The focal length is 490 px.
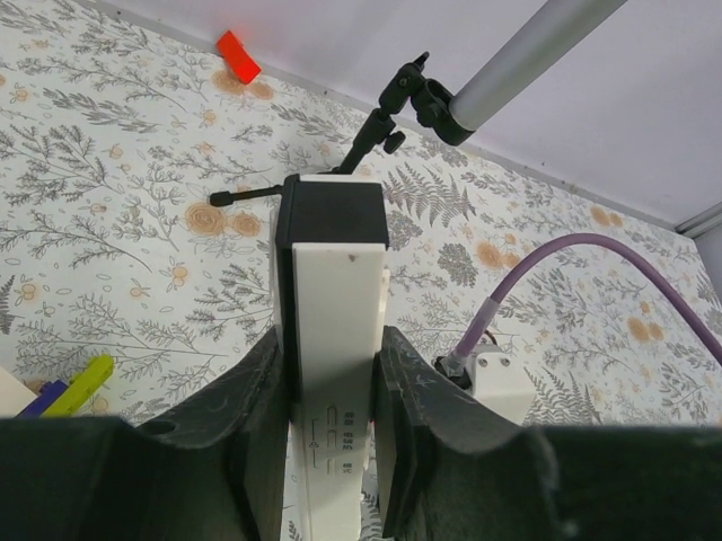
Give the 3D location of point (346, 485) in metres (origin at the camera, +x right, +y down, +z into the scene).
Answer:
(-0.004, 0.067, 0.149)

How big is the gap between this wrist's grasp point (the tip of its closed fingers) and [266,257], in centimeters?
34.7

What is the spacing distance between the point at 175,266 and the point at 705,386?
2.437 feet

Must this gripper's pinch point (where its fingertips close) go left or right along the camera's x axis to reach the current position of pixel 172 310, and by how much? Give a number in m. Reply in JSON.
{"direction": "left", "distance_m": 0.157}

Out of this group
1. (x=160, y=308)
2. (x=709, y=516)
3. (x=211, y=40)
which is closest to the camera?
(x=709, y=516)

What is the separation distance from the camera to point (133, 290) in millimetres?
407

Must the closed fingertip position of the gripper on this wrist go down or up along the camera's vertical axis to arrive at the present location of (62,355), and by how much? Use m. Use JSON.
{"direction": "down", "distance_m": 0.045}

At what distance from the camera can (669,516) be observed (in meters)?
0.031

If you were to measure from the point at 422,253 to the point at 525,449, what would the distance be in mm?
549

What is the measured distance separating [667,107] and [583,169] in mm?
147

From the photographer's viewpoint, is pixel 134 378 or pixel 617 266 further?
pixel 617 266

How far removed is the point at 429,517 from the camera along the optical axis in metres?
0.063

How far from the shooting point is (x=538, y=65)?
1.070 feet

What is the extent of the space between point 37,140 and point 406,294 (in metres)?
0.391

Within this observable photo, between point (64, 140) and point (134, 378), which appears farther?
point (64, 140)

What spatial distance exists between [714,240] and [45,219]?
41.28 inches

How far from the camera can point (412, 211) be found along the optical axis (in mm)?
609

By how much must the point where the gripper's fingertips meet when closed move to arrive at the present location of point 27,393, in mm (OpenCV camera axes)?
(-215, 62, 163)

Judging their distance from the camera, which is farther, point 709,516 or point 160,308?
point 160,308

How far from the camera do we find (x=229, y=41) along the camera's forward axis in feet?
1.941

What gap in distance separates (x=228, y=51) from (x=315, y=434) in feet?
1.872

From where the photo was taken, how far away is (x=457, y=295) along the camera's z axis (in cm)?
57.5

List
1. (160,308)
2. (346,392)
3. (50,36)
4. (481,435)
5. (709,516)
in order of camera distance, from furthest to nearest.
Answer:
(50,36)
(160,308)
(346,392)
(481,435)
(709,516)

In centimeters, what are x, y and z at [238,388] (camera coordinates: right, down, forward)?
(-2.3, 2.2, 9.1)

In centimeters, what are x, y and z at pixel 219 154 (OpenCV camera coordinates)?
(-15.2, -12.4, 51.7)

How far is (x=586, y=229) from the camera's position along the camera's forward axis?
30.26 inches

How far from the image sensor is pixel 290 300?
0.102m
